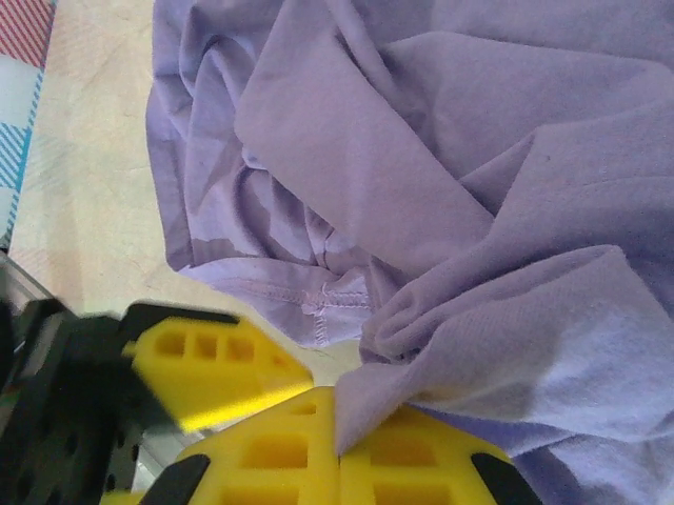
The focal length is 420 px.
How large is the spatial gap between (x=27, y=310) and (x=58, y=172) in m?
0.412

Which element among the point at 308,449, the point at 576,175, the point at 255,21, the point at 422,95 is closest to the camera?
the point at 308,449

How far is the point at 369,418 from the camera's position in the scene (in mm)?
68

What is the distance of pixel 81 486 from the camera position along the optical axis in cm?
13.1

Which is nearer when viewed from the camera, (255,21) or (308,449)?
(308,449)

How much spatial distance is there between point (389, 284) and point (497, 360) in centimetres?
8.5

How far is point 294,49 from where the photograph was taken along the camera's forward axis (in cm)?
22.4

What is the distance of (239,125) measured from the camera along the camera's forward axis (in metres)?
0.239

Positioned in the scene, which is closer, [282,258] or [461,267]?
[461,267]

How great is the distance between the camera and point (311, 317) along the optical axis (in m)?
0.210

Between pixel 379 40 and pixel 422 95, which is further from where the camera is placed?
pixel 379 40

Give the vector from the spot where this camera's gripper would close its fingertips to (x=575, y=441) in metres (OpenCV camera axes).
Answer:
(0.063, 0.015, 0.016)

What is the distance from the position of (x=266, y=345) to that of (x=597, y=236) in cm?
11.1

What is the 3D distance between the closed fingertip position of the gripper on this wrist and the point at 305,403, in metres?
0.013

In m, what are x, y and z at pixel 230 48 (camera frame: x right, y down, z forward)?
(-0.071, -0.142, 0.285)

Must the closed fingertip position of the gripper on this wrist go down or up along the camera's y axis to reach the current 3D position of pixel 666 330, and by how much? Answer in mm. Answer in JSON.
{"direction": "up", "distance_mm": 21}

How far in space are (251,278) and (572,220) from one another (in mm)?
191

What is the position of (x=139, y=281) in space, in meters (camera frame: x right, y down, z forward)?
(-0.170, 0.024, 0.364)

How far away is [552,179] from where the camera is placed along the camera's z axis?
101mm

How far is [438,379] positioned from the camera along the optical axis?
70 mm

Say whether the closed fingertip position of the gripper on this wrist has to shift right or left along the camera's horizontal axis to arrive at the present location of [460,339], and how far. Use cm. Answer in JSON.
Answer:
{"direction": "right", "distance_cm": 2.1}

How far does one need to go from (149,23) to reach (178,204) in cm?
19.4

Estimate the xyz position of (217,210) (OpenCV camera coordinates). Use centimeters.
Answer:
(-7.7, -2.9, 27.7)

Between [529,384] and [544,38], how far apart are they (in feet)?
0.399

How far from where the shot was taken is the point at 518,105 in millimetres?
133

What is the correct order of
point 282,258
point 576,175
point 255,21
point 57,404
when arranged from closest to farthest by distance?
point 576,175 < point 57,404 < point 282,258 < point 255,21

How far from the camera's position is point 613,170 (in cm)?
9.4
